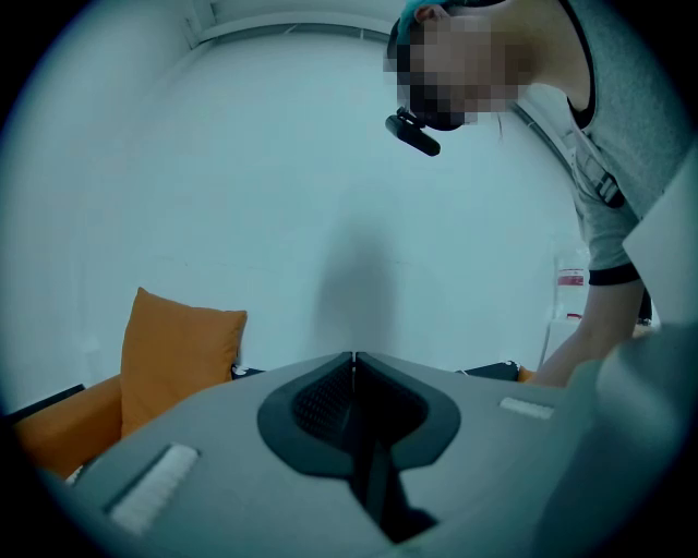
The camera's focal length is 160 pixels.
Q1. Work out how far the spot at pixel column 362, row 184 is from the camera's viewpoint. Answer in m.
A1. 0.472 m

Q2. Quick one: depth of the spot at pixel column 310, row 133, in m?
A2. 0.446 m

Q3. does the camera sit more than 0.4 m from the spot at pixel column 455, row 185
A3. yes

Q4. how far away is the spot at pixel column 231, row 313 from the camera in this shot
Answer in m.
A4. 0.384 m

Q5. How far is the spot at pixel column 243, row 356 away from the spot at pixel column 362, row 184, in m?
A5. 0.634 m

Q6. What is the distance between the camera and the spot at pixel column 243, row 356, in m?
A6. 0.406 m

Q7. Estimate the distance between the camera and the spot at pixel column 212, row 276. Answer in m.
A7. 0.393 m

Q8. In this picture, how far from the camera is the spot at pixel column 406, row 301, in m?
A8. 0.483 m

